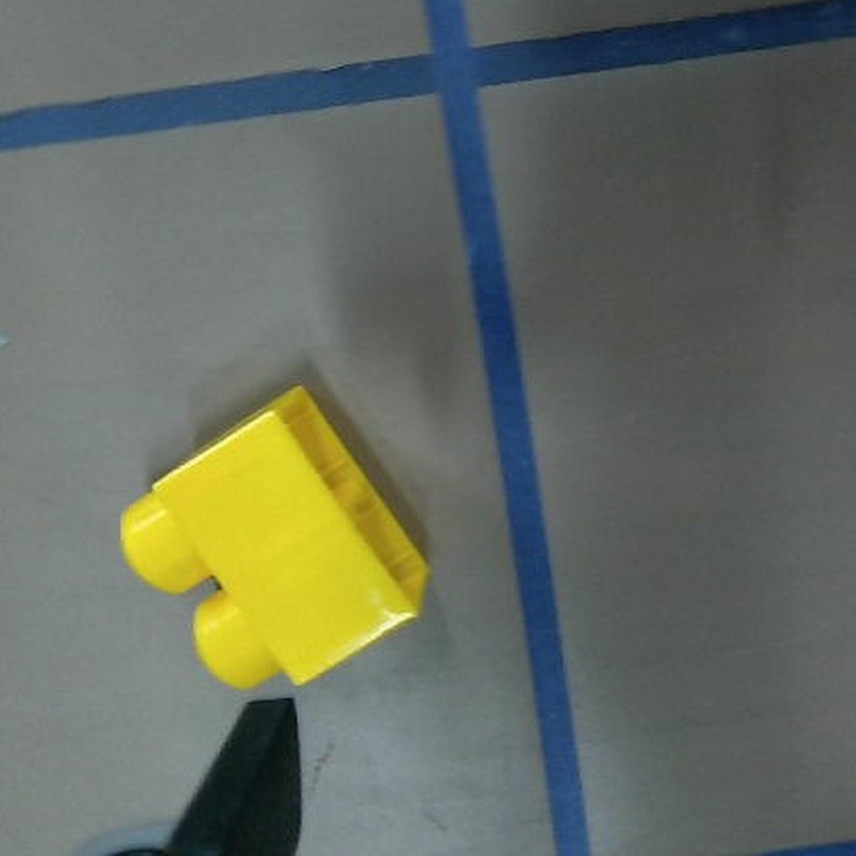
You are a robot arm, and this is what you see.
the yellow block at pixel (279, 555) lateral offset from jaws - left 0.07m
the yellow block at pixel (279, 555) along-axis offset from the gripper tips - 0.08m
